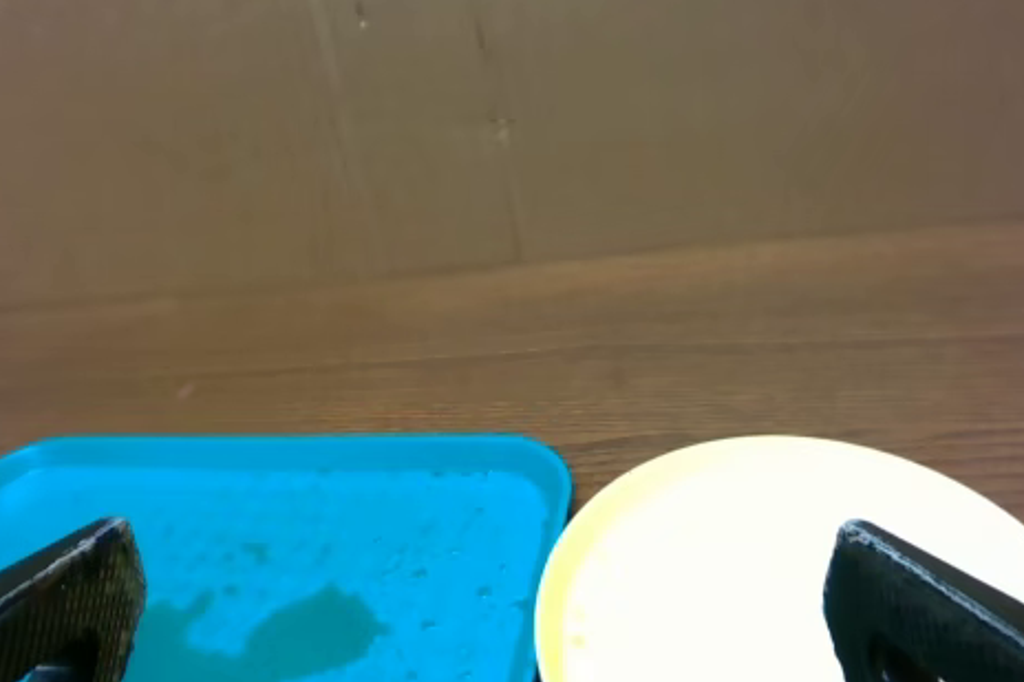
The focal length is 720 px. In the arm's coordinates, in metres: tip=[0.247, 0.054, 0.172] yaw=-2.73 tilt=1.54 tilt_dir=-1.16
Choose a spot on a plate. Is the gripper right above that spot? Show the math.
Plate: at (797, 568)
Spot straight below the gripper: below the image
Offset right in the image ≈ 0.095 m
Offset up in the image ≈ 0.142 m
Image right, in the arm's axes = (cos(yaw), sin(yaw)) = (cos(-2.73), sin(-2.73)) = (-0.916, -0.400)
Image up, in the arm's axes = (-sin(yaw), cos(yaw)) = (0.400, -0.916)
Move = offset right * image right + offset up * image up = 0.095 * (-0.916, -0.400) + 0.142 * (0.400, -0.916) = (-0.030, -0.168) m
Target = tip + move = (0.247, 0.054) + (-0.030, -0.168) = (0.217, -0.114) m
Length of the move = sqrt((-0.030)^2 + (-0.168)^2) = 0.171 m
Lined up (within 0.02 m)? 0.171 >= 0.02, so no
